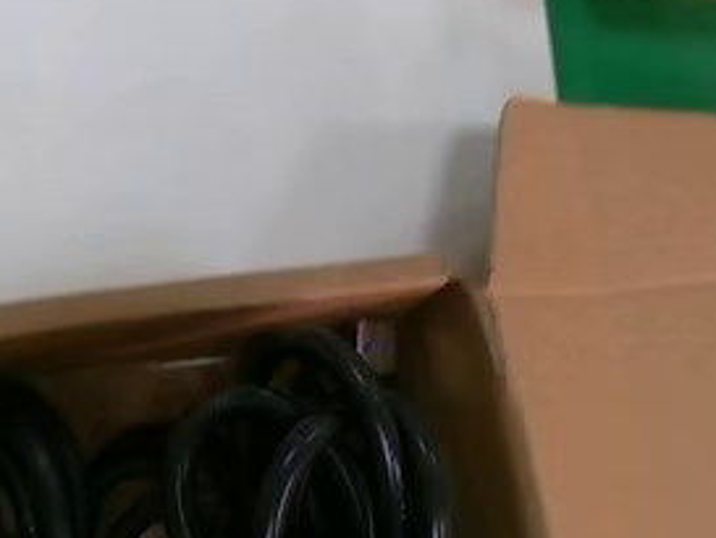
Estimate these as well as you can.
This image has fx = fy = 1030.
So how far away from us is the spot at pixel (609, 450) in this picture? 231 millimeters
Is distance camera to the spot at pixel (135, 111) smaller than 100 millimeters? no
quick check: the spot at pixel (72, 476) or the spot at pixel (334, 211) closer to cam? the spot at pixel (72, 476)
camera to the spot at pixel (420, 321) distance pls 231 millimeters
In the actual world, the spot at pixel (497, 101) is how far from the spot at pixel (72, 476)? 159 millimeters
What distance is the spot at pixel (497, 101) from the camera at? 293 millimeters
